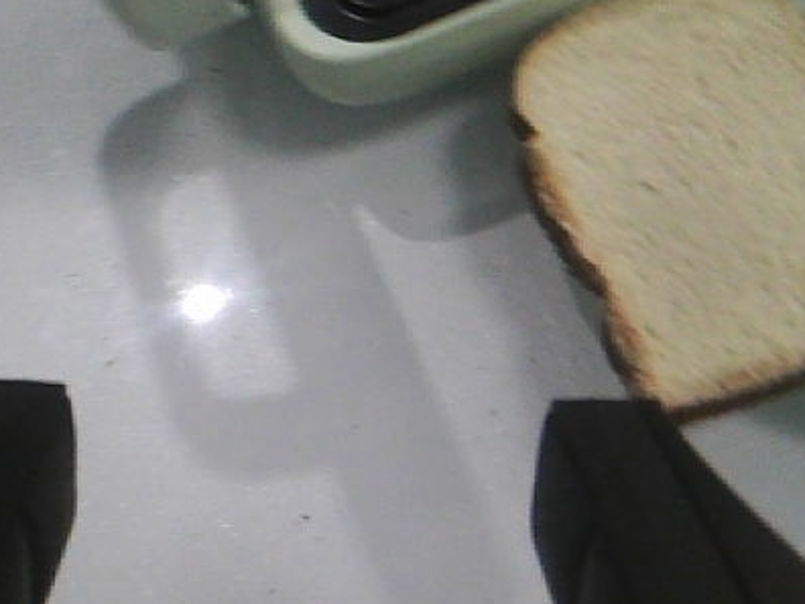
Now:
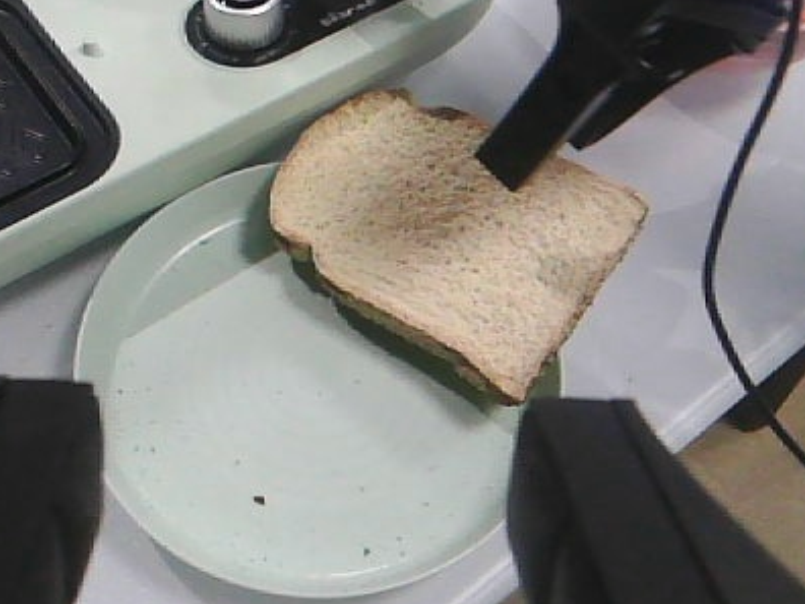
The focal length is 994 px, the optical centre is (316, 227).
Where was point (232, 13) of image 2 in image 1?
out of view
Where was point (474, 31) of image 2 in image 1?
out of view
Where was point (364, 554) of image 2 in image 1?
out of view
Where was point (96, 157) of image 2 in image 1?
out of view
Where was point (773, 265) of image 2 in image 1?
out of view
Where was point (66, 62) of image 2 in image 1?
out of view
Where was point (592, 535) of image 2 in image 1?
on the gripper
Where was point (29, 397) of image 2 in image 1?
on the gripper
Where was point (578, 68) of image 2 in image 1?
out of view
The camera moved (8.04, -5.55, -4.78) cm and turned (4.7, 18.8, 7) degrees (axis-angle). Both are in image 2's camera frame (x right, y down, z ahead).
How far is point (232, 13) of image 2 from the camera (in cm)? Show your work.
In image 1: out of view, so can't triangulate
Depth by eye ≈ 40.5 cm
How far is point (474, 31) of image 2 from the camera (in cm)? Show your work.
In image 1: out of view, so can't triangulate
Depth by eye ≈ 51.6 cm
